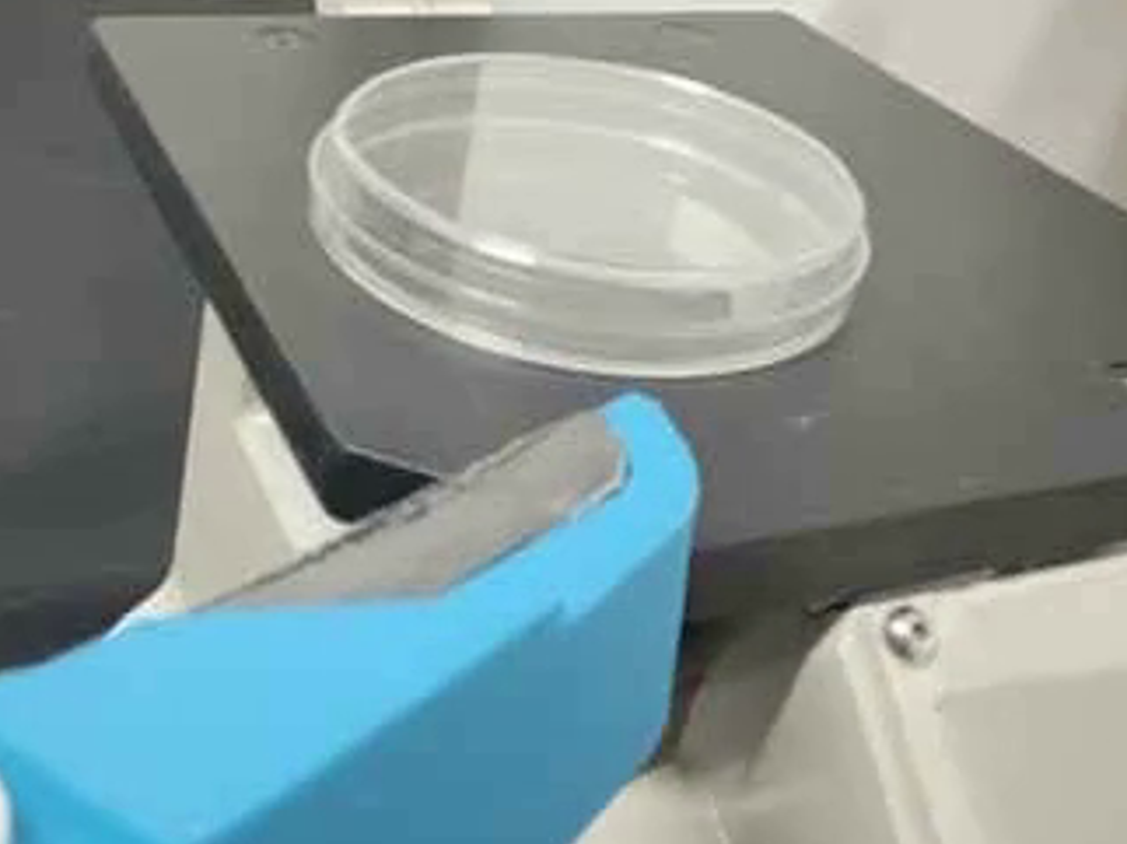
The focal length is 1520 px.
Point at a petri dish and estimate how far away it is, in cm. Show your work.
Location: (558, 211)
Edge pixels: (309, 173), (870, 258)
Size in the image = √((870 − 309)² + (258 − 173)²) = 567 px
Actual size ≈ 8.8 cm
Distance from the camera = focal length × actual size / size in the image = 1520 × 8.8 / 567 = 23.6 cm
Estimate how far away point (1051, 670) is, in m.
0.175
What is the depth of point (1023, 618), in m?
0.184
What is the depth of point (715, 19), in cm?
37.7
